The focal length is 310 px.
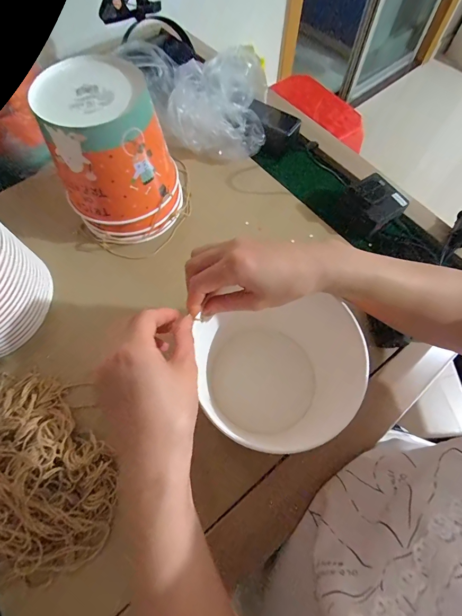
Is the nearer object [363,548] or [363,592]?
[363,592]

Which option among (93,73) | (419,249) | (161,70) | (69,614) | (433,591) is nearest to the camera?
(433,591)

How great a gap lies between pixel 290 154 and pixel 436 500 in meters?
0.514

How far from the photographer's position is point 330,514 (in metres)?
0.318

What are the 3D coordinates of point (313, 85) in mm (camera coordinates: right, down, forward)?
(230, -621, 878)

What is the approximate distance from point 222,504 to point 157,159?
0.426 meters

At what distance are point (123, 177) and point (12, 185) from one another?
29.6cm

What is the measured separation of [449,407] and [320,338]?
919 mm

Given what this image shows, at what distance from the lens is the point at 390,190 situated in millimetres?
472

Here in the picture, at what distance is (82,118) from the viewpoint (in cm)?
34.1

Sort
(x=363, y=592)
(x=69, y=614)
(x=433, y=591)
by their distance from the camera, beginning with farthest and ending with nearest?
(x=69, y=614), (x=363, y=592), (x=433, y=591)

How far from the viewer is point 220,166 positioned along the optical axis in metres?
0.541

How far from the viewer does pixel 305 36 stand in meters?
1.838

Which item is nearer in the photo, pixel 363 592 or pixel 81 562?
pixel 363 592

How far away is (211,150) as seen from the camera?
536mm

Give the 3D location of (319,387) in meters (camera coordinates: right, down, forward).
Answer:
(0.112, 0.100, 0.395)

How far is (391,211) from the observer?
477mm

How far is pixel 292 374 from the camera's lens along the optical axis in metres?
0.405

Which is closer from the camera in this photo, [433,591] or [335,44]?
[433,591]

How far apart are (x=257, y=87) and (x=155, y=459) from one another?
0.618 meters

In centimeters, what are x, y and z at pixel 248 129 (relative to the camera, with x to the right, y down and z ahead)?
(2.9, -29.6, 52.1)

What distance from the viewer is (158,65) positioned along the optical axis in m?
0.553

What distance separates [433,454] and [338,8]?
2107mm
